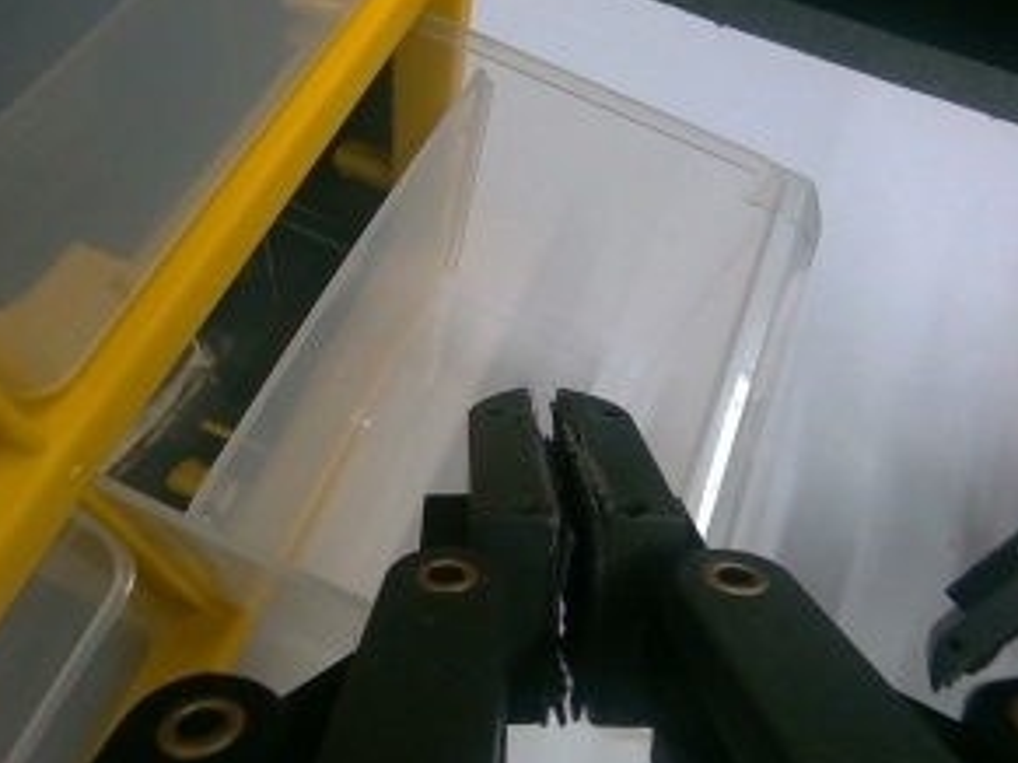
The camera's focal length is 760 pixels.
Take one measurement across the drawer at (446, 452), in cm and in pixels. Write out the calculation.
Real size ≈ 16.1 cm
Edges: (304, 659), (673, 123)
Size in the image = √((673 - 304)² + (659 - 123)²) = 651 px
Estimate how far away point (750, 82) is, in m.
0.325
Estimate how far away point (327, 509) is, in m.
0.220
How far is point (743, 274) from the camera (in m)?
0.151
